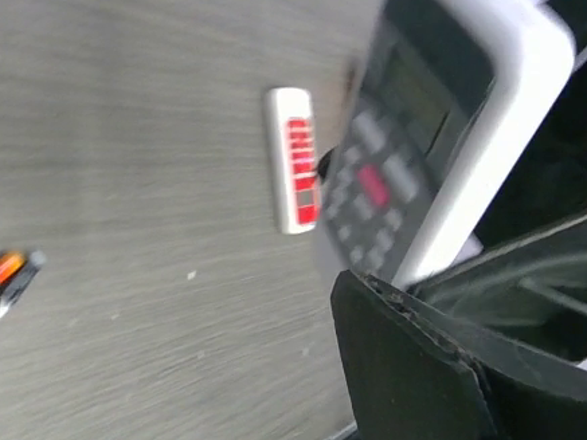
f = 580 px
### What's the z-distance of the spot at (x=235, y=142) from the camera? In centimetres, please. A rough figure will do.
49 cm

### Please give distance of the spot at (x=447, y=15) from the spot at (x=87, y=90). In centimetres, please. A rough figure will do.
27 cm

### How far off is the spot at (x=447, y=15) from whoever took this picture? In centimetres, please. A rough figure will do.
14 cm

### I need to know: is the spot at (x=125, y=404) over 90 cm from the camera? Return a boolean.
false

